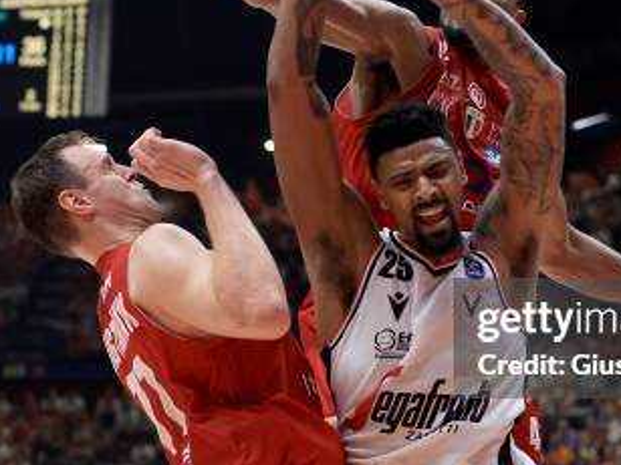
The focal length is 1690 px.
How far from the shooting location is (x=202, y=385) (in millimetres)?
3639

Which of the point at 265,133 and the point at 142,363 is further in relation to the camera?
the point at 265,133

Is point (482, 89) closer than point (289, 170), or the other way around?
point (289, 170)

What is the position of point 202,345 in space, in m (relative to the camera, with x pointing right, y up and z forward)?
(-0.23, -0.24, 3.60)

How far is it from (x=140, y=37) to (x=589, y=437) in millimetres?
9250

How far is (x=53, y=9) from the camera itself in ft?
52.5

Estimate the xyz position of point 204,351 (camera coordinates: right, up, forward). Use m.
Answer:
(-0.23, -0.25, 3.61)

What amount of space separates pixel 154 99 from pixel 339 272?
58.7 feet

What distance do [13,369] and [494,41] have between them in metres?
16.7

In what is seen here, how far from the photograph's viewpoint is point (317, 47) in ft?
12.6

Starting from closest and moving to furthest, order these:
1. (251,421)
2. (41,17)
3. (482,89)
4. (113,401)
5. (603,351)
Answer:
(251,421) → (482,89) → (603,351) → (41,17) → (113,401)

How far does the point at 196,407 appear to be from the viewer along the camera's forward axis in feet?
11.9

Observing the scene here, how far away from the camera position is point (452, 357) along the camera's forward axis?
3.70 metres

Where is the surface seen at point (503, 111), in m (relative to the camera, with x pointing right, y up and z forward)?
(0.57, 0.36, 4.99)

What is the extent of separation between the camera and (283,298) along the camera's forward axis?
3.49m

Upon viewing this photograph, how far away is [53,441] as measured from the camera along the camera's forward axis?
761 inches

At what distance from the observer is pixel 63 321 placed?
67.8 feet

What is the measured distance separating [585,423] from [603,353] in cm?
644

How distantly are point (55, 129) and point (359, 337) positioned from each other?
16.1 meters

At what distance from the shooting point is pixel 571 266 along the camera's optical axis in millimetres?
5055

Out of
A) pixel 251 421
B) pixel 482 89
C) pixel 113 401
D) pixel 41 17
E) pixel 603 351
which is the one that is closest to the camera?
pixel 251 421

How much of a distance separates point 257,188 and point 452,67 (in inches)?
660

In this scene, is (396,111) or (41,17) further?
(41,17)
